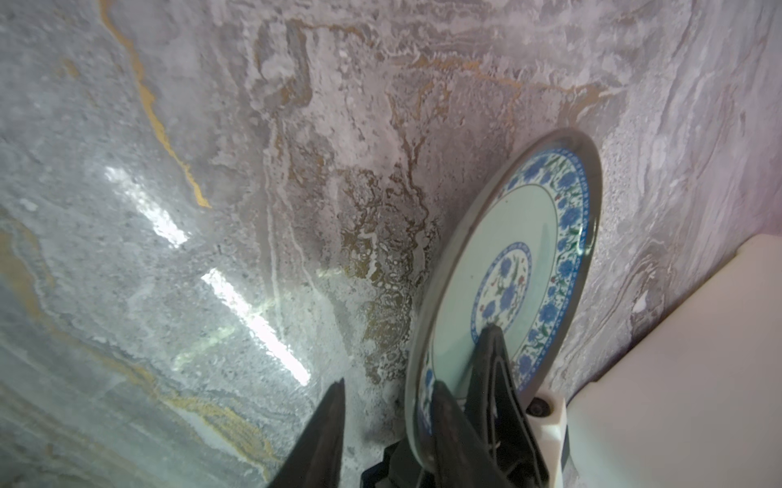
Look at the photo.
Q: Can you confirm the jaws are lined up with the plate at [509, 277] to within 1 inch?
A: No
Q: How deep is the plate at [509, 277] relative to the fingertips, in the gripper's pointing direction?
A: 6.1 centimeters
